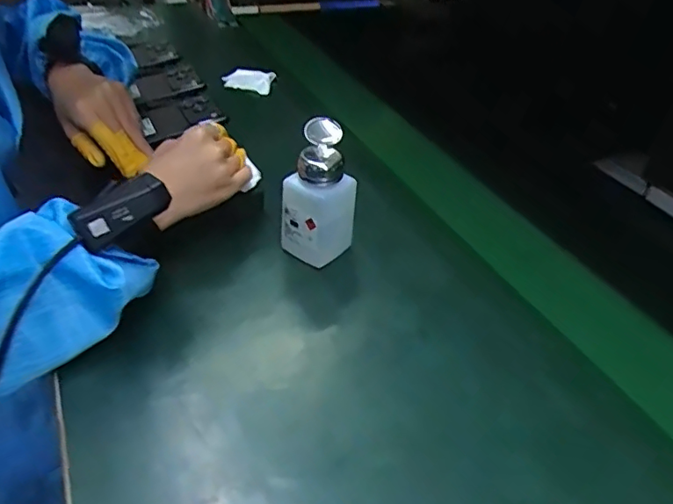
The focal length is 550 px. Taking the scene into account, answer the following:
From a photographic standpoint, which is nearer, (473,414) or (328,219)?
(473,414)

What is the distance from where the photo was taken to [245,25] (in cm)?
102.0

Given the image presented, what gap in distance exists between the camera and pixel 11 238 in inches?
15.29

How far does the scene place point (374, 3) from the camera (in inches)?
48.15

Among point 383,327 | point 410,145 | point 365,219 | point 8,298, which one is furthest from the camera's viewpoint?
point 410,145

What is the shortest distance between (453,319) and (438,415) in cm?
10.8

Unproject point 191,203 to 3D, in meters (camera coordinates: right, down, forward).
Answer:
(-0.129, -0.044, 0.495)

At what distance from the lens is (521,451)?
38.0 cm

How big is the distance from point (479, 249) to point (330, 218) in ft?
0.551

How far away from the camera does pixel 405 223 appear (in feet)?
1.846

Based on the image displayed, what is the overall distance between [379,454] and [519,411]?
113mm

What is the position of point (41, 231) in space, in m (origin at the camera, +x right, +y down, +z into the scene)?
(-0.211, -0.015, 0.396)

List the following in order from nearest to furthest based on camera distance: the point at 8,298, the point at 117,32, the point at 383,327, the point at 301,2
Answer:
the point at 8,298, the point at 383,327, the point at 117,32, the point at 301,2

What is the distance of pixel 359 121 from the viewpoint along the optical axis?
2.286 ft

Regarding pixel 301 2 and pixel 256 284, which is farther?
pixel 301 2

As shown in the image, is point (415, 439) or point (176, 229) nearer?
point (415, 439)

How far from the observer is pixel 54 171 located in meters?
0.627

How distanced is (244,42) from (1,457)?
730 millimetres

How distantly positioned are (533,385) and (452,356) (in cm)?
6.5

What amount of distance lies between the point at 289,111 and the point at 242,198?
33.4cm

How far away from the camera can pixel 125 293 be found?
0.408m

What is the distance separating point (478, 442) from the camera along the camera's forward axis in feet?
1.251

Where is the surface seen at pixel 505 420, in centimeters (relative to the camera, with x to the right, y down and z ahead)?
(12.3, 12.2, 40.1)
